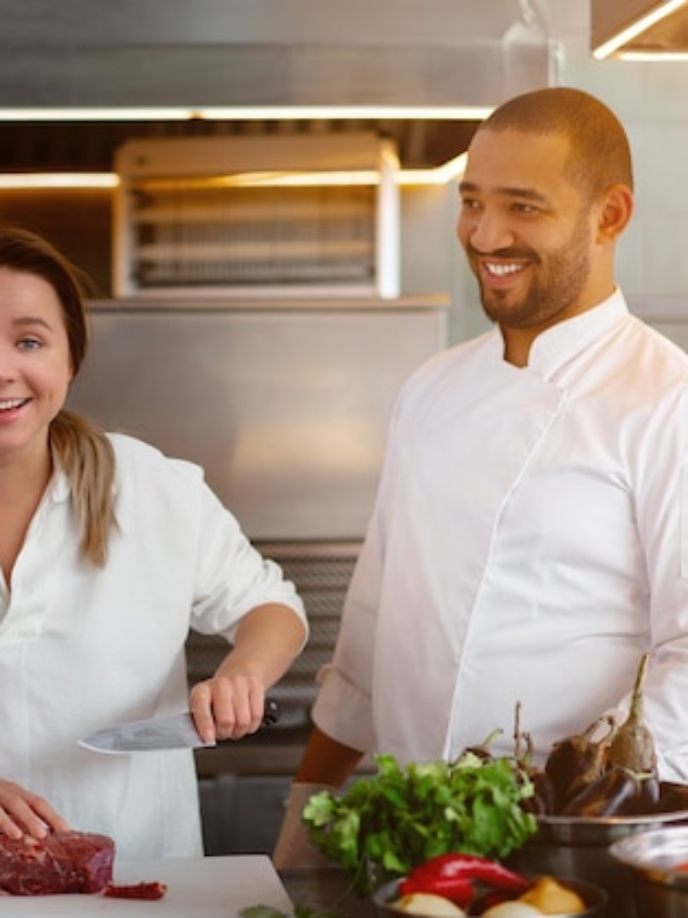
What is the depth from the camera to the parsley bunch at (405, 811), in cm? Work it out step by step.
Opposite edges: (308, 836), (533, 787)
True size across the view ≈ 21.9 cm
Size in pixels = √((533 - 308)² + (836 - 787)²) = 230 px
Focal length ≈ 1750 px
Depth = focal length × true size / size in pixels = 1750 × 21.9 / 230 = 166.6 cm
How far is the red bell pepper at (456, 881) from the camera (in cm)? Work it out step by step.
Opposite edges: (412, 871), (523, 892)
True size across the view ≈ 10.2 cm
Size in pixels = √((523 - 412)² + (892 - 871)²) = 113 px
Depth = focal length × true size / size in pixels = 1750 × 10.2 / 113 = 158.0 cm
